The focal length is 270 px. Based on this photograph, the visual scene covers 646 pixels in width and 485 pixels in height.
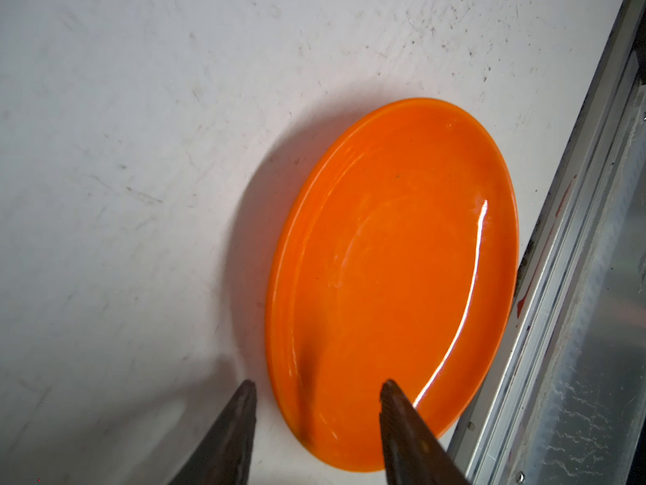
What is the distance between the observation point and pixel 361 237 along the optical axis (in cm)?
11.5

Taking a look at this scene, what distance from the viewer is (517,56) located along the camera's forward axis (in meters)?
0.17

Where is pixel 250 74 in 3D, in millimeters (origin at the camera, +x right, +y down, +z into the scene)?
(-24, -51, 87)

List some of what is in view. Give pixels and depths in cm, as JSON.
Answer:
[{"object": "orange plate", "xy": [393, 273], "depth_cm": 12.8}]

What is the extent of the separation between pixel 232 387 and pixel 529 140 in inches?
8.91

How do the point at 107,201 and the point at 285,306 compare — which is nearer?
the point at 107,201

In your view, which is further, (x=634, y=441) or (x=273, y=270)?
(x=634, y=441)

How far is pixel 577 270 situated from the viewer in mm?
257

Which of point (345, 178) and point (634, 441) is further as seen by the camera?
point (634, 441)

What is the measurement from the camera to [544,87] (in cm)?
18.9

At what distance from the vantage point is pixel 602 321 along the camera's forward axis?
30.8 cm

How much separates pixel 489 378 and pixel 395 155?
190mm

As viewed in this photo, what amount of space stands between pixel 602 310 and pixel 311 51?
394 mm

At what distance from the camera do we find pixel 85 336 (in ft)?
0.25

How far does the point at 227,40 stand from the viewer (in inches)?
3.25

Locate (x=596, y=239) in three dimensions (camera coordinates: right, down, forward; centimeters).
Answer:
(26.4, -0.3, 26.8)

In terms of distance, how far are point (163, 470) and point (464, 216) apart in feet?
0.53

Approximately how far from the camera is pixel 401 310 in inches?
5.26
